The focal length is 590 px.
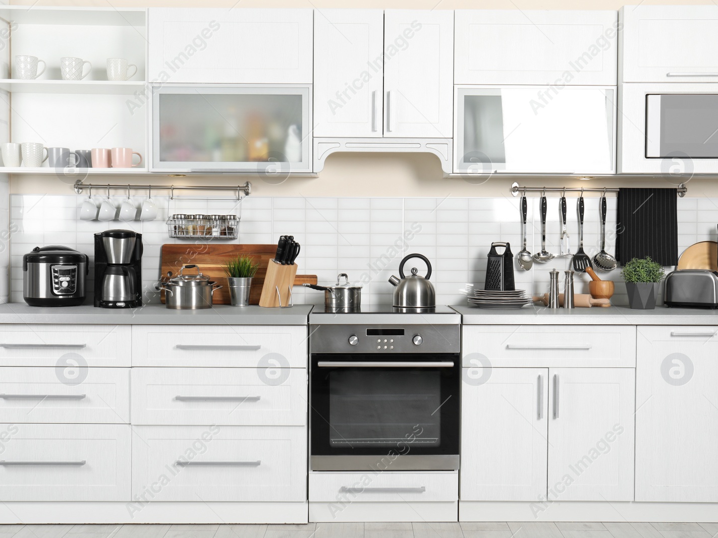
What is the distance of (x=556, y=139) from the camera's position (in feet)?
9.05

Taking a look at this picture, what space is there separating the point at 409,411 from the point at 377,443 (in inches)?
7.8

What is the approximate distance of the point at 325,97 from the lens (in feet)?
9.01

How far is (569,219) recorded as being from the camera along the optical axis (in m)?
3.09

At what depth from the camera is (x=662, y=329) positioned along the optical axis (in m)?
2.52

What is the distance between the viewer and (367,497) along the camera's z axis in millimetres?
2539

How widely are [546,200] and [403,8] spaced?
1249mm

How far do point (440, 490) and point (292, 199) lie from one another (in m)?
1.59

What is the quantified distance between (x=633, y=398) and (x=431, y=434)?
0.89 meters

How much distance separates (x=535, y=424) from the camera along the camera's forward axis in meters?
2.53

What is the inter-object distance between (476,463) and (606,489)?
0.58m

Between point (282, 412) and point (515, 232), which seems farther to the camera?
point (515, 232)

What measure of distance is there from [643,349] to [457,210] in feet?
3.70

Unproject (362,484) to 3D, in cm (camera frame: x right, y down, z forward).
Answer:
(1, 92, 254)

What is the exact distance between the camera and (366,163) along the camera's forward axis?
10.3 feet

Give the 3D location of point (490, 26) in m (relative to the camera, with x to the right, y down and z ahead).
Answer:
(0.61, -1.13, 2.74)

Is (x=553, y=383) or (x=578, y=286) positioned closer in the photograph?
(x=553, y=383)

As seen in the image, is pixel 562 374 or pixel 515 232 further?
pixel 515 232

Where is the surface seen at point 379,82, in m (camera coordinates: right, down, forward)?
(0.10, -0.86, 2.74)

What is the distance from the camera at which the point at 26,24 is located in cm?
310

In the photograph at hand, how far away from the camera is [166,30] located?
9.02ft
